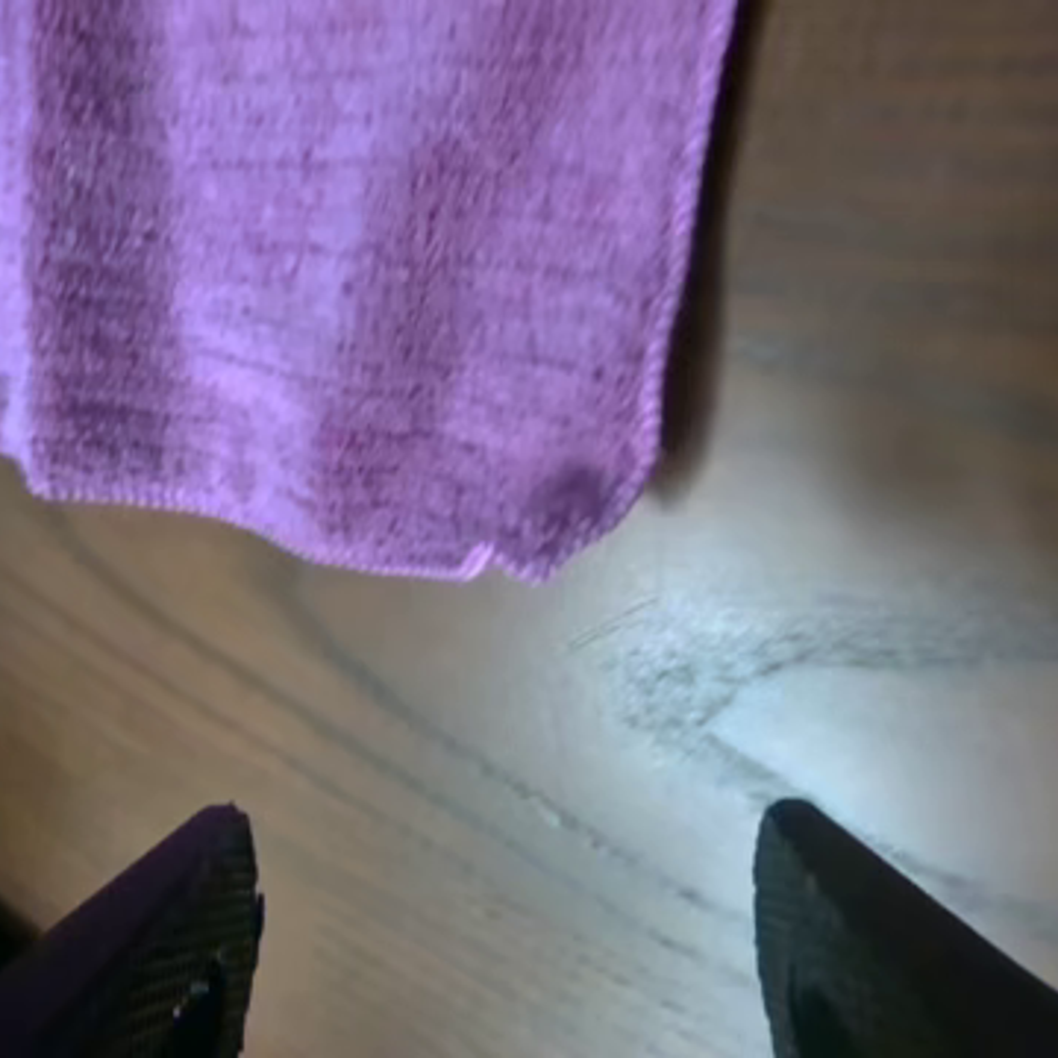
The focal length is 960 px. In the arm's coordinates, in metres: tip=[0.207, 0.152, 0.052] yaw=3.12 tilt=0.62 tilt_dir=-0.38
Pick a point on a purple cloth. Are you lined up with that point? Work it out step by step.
Purple cloth: pixel (245, 248)
Going straight down, the gripper lands at: (729, 671)
Gap right in the picture ≈ -0.100 m
Gap up in the picture ≈ 0.066 m
Picture right, in the arm's axes = (cos(yaw), sin(yaw)) = (cos(3.12), sin(3.12)) = (-1.000, 0.022)
Picture up, in the arm's axes = (-sin(yaw), cos(yaw)) = (-0.022, -1.000)
Move = gap right × picture right + gap up × picture up = -0.100 × (-1.000, 0.022) + 0.066 × (-0.022, -1.000) = (0.099, -0.068) m
Target = tip + move = (0.207, 0.152) + (0.099, -0.068) = (0.306, 0.084) m
Length of the move = √(0.099² + (-0.068)²) = 0.120 m
Lined up (within 0.02 m)? 0.120 ≥ 0.02, so no
